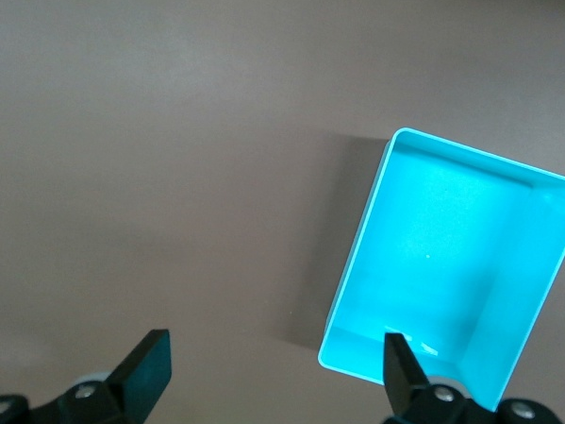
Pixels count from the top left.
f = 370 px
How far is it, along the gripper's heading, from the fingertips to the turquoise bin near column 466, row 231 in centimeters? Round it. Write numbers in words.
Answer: thirty-seven centimetres
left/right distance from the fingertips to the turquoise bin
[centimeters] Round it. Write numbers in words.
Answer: twenty-five centimetres to the right
